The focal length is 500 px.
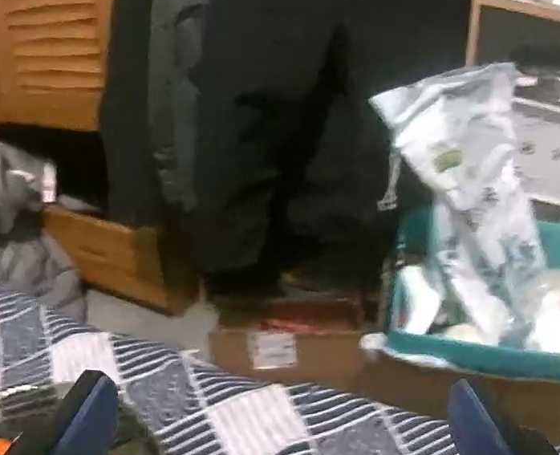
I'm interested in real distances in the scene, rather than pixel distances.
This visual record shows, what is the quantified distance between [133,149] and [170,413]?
16.89 inches

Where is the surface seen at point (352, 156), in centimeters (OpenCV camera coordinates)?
(10.0, -9.9, 67.5)

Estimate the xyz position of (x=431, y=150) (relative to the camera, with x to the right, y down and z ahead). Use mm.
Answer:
(175, -90, 553)

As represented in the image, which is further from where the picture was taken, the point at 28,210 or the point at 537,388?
the point at 28,210

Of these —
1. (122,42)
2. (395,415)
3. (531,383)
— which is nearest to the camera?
(395,415)

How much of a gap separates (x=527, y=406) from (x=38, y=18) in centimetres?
101.3

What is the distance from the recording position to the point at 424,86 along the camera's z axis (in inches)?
21.44

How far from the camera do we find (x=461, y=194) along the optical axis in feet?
1.860

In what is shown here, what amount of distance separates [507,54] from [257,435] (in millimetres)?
828

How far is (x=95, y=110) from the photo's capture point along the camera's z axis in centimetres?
83.0

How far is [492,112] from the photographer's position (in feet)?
2.019

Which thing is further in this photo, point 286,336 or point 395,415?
point 286,336

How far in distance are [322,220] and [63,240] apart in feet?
2.130

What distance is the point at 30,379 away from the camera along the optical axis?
47.8 cm

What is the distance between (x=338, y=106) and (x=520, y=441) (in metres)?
0.609

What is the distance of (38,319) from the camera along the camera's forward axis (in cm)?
53.6

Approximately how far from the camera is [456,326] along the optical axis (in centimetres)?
61.8

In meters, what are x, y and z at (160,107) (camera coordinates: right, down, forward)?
(-0.168, -0.170, 0.671)

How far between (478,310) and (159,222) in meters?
0.501

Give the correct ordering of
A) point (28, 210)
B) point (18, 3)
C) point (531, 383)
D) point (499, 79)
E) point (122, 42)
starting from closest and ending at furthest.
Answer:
point (531, 383) < point (499, 79) < point (122, 42) < point (18, 3) < point (28, 210)

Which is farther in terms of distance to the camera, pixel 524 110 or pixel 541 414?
pixel 524 110

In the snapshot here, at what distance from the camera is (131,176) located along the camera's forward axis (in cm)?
75.2

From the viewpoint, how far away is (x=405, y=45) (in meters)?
0.613
